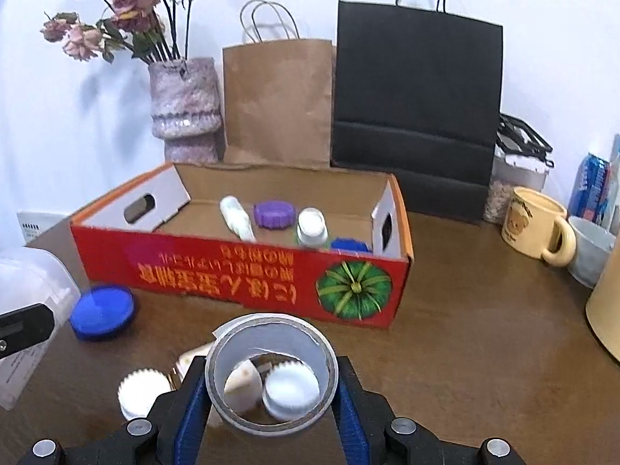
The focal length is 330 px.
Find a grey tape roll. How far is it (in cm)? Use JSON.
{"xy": [250, 336], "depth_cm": 12.0}
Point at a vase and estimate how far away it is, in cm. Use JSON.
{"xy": [184, 88], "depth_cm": 48.2}
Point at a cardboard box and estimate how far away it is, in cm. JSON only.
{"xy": [157, 234], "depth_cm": 26.8}
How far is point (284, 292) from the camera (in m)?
0.27
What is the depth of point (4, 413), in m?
0.18
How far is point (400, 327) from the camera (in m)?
0.27
